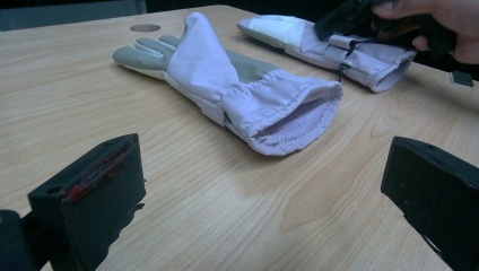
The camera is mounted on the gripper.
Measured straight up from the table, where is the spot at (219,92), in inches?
1.2 in.

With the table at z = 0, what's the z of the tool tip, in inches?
2.1 in.

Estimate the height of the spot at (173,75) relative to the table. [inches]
1.0 in.

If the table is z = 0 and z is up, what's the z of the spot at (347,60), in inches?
0.9 in.

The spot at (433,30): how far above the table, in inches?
2.7 in.

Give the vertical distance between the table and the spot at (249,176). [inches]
0.0 in.

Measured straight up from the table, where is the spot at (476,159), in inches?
0.0 in.

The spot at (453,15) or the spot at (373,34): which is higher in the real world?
The spot at (453,15).

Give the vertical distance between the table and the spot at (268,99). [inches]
1.4 in.

